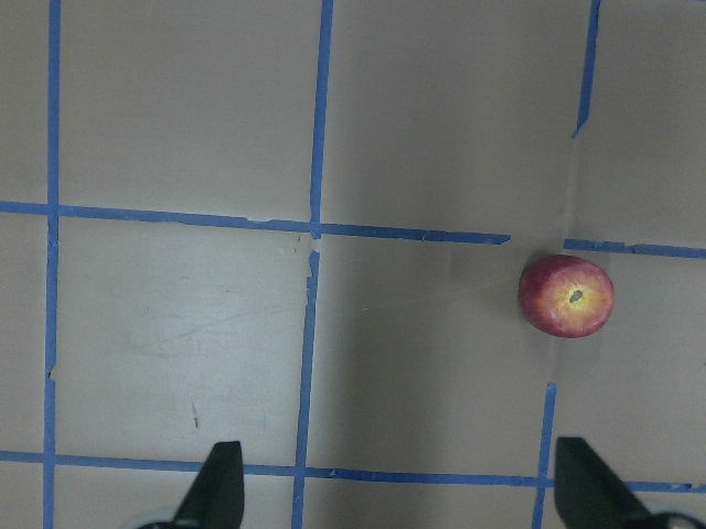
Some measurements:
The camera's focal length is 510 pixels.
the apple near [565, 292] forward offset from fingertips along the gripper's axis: 10.7 in.
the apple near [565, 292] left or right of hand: Right.
